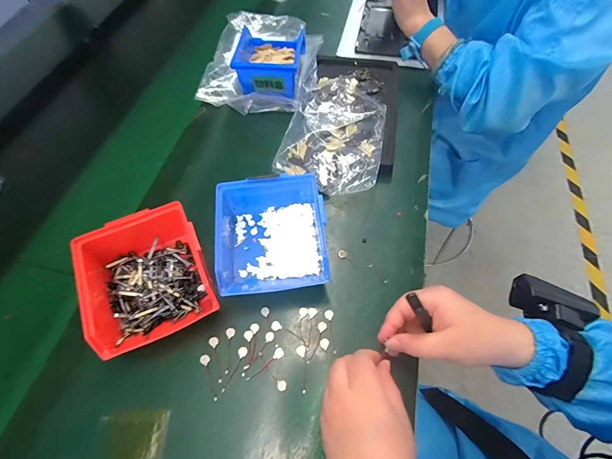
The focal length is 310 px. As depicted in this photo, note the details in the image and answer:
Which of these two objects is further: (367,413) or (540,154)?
(540,154)

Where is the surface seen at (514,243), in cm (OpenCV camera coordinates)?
(77.2, 5.2, 116.2)

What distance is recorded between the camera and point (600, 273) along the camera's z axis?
3.465 feet

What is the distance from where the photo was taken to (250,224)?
16.76 inches

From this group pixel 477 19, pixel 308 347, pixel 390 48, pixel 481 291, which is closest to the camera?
pixel 308 347

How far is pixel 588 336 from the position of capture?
0.944 feet

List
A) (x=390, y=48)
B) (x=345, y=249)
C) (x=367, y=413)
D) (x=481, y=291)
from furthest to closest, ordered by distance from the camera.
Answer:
(x=481, y=291), (x=390, y=48), (x=345, y=249), (x=367, y=413)

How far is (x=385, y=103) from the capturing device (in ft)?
1.714

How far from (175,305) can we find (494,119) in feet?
1.765

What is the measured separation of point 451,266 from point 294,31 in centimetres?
89.4

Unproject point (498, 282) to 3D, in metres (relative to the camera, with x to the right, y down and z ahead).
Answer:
(0.654, 0.180, 1.066)

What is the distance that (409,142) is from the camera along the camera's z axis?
1.636 feet

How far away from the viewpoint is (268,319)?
0.361 metres

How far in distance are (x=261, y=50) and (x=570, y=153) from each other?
5.190 feet

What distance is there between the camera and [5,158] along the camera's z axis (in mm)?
710

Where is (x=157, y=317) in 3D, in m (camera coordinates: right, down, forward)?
(-0.166, 0.099, 0.352)

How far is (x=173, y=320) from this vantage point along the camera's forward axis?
0.339 m

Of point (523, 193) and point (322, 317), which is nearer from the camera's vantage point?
point (322, 317)

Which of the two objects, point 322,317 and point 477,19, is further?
point 477,19

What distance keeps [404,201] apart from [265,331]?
0.255 meters

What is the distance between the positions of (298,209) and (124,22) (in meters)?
0.971

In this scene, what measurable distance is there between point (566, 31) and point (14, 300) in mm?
784

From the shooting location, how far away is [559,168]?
1269 mm
